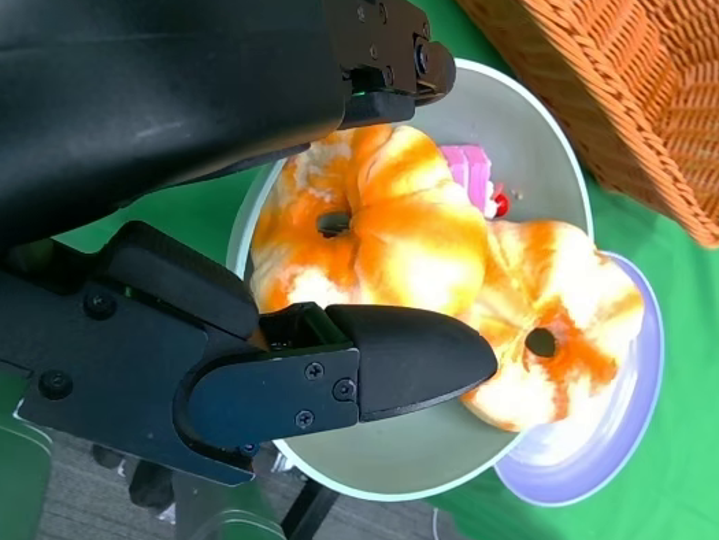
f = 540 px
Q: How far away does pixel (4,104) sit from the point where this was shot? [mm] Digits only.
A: 51
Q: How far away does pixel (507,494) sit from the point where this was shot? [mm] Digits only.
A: 420
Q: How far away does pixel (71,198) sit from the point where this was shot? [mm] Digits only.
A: 59
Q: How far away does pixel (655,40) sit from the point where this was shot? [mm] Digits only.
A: 410
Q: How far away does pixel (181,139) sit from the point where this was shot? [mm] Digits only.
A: 63
